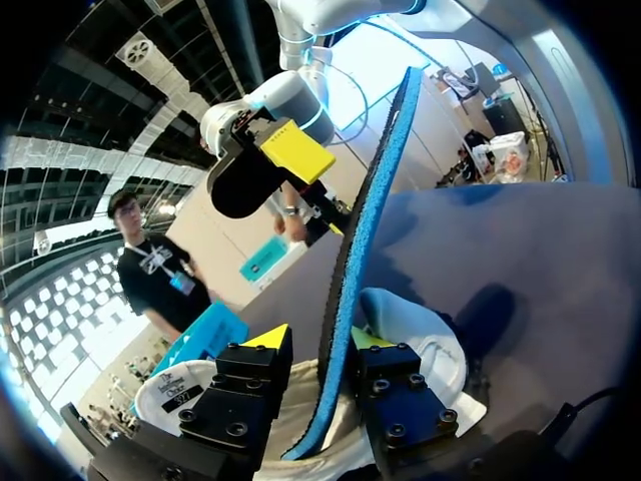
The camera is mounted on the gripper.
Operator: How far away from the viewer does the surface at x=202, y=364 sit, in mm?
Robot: 109 mm
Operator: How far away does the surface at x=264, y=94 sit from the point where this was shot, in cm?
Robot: 27.4 cm
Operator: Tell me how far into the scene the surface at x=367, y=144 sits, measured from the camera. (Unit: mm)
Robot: 1947 mm
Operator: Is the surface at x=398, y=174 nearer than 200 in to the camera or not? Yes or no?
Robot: yes
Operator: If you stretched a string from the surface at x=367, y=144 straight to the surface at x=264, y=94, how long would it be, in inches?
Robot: 76.1 in
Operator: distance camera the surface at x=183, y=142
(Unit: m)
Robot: 4.303 m
